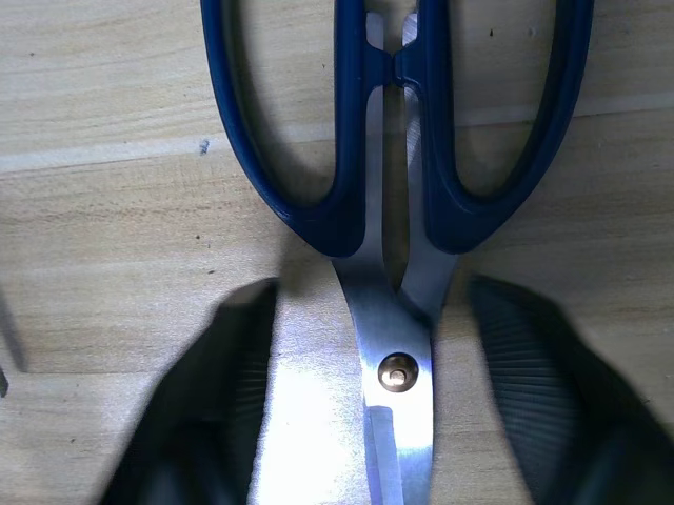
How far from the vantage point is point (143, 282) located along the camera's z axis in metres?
0.117

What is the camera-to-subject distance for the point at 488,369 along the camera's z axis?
97mm

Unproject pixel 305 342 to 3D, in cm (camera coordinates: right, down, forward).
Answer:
(-0.8, 2.4, 11.4)

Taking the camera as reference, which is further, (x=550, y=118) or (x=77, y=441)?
(x=77, y=441)

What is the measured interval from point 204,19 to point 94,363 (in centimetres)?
10.1

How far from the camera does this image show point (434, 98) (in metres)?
0.094

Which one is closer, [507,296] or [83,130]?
[507,296]

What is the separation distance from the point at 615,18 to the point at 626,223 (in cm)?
4.8

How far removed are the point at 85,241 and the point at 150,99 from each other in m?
0.044

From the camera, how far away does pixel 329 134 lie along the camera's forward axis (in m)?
0.105

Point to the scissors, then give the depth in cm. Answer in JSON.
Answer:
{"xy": [395, 158], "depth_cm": 10.1}

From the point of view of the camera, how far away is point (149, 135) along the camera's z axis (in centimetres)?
11.1

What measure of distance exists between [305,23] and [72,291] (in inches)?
3.89

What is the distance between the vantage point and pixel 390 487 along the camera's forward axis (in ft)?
0.360

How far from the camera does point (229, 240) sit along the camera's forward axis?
0.113 m

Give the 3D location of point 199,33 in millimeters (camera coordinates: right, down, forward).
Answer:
(-35, -56, 104)

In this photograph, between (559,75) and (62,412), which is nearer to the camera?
(559,75)

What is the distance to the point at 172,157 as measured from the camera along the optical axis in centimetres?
11.1
